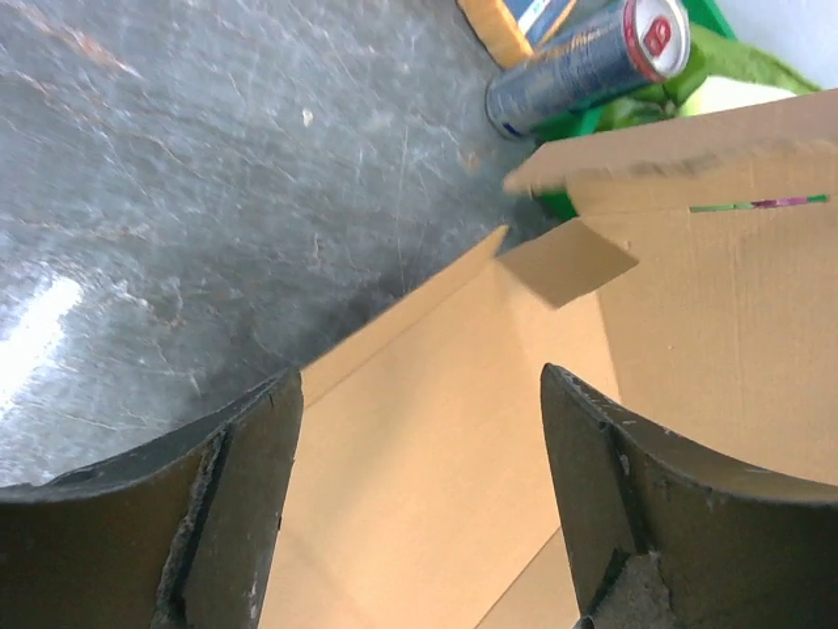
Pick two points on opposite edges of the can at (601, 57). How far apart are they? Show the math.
Physical size ≈ 13.8 cm
Endpoints: (486, 103), (687, 23)
Apparent size = √((687 − 486)² + (103 − 23)²) = 216 px
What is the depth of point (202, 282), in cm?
29.0
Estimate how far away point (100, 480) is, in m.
0.07
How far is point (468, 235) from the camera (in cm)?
38.6
